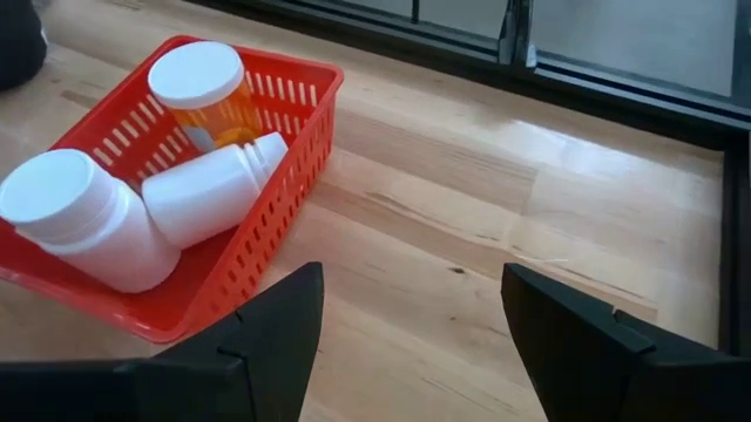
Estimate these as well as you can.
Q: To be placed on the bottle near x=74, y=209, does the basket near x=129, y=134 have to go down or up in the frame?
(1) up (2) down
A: 2
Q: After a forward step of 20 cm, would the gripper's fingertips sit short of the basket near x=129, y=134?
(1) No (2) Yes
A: 1
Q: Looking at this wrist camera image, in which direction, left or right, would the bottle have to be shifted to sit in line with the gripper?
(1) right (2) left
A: 1
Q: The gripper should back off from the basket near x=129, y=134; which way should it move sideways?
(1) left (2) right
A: 2
